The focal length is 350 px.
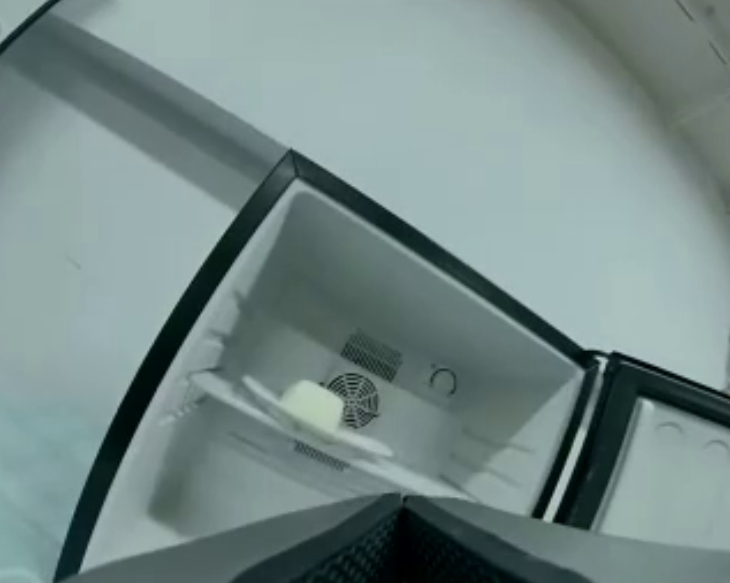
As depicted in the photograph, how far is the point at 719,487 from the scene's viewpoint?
0.693 feet

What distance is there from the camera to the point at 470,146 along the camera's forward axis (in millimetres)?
955

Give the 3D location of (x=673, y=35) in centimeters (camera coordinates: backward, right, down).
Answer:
(-108.6, 143.0, -129.1)

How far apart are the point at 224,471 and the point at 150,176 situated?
79.6 centimetres

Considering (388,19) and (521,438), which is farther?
(388,19)

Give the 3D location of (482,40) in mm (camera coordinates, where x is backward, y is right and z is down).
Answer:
(-1069, 396, -919)

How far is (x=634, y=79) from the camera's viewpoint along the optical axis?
54.30 inches

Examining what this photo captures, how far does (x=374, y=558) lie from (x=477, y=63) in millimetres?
1336

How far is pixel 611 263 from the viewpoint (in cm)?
104.5

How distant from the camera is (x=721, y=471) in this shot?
0.712 ft

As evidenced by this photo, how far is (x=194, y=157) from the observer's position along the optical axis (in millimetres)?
896

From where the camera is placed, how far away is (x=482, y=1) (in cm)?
112.7

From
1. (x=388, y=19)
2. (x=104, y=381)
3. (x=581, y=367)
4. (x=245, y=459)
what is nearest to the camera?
(x=581, y=367)

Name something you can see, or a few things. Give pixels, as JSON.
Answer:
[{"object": "plate", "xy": [346, 436]}]

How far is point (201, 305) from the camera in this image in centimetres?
27.2

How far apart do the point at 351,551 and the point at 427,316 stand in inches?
14.10

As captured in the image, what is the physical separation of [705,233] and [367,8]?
75.72 inches

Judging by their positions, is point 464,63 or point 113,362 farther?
point 464,63
